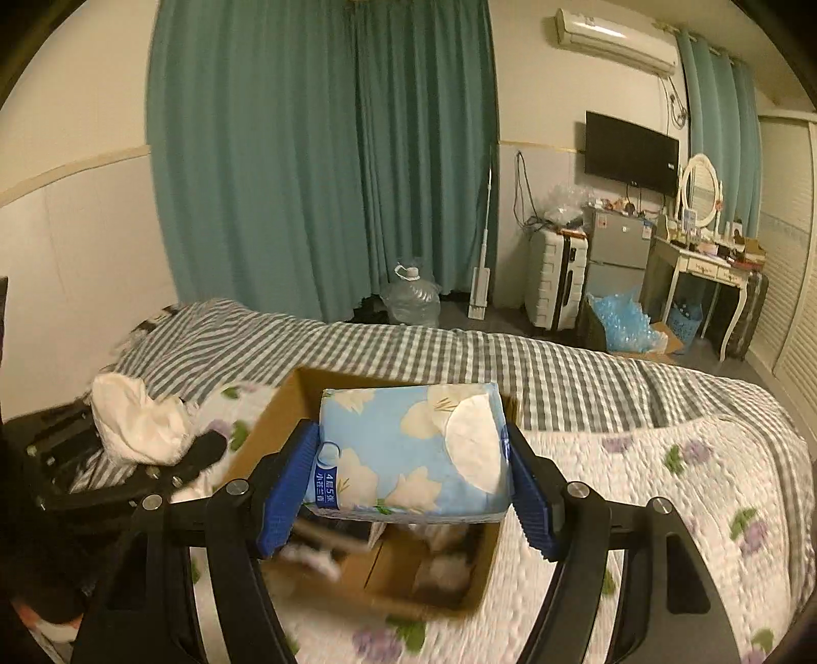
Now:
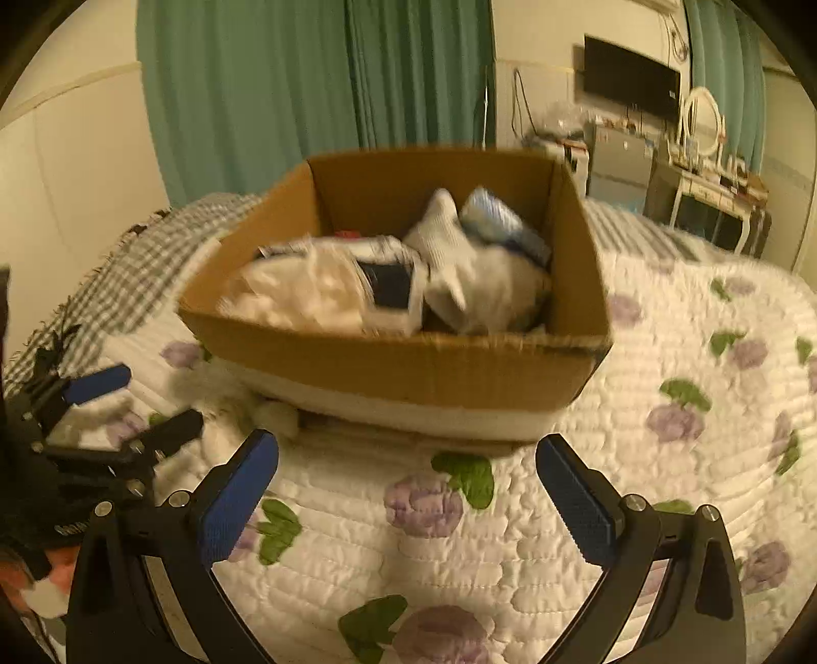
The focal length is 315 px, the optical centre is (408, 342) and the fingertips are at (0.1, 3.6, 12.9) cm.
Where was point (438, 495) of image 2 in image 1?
[387, 639]
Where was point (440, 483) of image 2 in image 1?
[390, 631]
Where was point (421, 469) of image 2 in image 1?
[378, 622]
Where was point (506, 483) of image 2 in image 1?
[432, 639]
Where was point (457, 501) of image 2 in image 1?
[399, 644]
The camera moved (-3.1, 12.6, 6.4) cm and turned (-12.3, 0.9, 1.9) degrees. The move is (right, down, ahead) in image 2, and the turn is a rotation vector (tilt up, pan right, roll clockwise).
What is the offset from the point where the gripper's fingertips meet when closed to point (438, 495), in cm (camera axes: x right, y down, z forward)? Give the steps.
Match in image 1: (387, 639)
Lens distortion: too large to triangulate
Estimated depth: about 16.4 cm
Right of the camera: about 1.7 cm
Down from the camera: about 8.8 cm
Offset = (right, down, depth) - fingertips = (1.7, 8.8, 16.4) - (0.1, 3.6, 12.9) = (1.6, 5.2, 3.5) cm
Would closing now pinch that exact spot? no
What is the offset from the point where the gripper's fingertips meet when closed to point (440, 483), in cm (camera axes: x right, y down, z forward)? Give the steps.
Match in image 1: (390, 631)
Lens distortion: too large to triangulate
Estimated depth: about 17.0 cm
Right of the camera: about 1.8 cm
Down from the camera: about 8.3 cm
Offset = (right, down, depth) - fingertips = (1.8, 8.3, 17.0) - (0.1, 3.6, 12.9) = (1.7, 4.7, 4.1) cm
Would closing now pinch that exact spot? no
